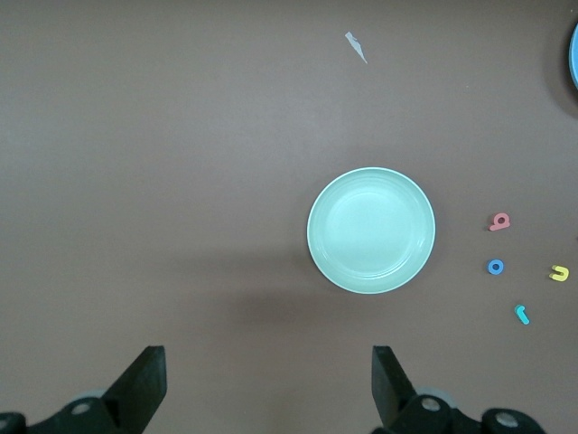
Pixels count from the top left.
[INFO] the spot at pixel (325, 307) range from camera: 57.8cm.
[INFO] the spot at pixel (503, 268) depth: 56.9cm.
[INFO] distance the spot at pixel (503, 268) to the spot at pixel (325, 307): 29.8cm.
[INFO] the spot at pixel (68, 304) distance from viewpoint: 57.9cm.
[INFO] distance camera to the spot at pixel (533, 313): 57.7cm.
